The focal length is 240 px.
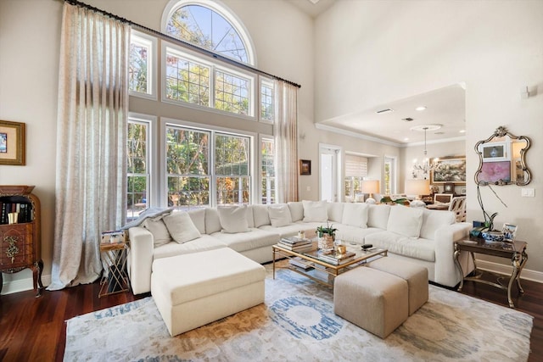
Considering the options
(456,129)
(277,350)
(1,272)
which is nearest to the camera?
(277,350)

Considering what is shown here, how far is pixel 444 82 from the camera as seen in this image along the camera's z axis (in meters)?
3.81

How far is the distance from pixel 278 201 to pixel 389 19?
13.7 feet

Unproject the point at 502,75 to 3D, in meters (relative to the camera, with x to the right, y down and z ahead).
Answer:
(3.19, -1.45, 3.29)

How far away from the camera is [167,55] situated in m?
4.01

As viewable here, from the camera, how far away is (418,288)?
229cm

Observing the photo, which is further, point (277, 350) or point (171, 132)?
point (171, 132)

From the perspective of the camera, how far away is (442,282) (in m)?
2.88

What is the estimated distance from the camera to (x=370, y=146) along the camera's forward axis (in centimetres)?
816

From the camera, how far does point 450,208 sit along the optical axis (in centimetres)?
513

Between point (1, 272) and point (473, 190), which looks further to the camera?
point (473, 190)

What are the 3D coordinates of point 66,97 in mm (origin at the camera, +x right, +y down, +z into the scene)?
(-2577, -1056, 2996)

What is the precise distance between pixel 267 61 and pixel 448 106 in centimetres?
385

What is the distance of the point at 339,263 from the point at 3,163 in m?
3.91

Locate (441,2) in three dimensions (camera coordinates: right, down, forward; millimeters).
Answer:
(2721, -2850, 3811)

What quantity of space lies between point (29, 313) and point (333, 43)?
6.85 m

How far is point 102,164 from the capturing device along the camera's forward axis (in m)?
3.20

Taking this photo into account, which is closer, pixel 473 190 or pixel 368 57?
pixel 473 190

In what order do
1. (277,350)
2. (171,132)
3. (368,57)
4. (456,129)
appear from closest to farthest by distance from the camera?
(277,350)
(171,132)
(368,57)
(456,129)

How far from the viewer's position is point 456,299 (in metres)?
2.55

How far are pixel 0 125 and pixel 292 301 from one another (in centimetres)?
381

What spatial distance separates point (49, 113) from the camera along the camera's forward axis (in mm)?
2994

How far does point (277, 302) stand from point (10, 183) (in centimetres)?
337
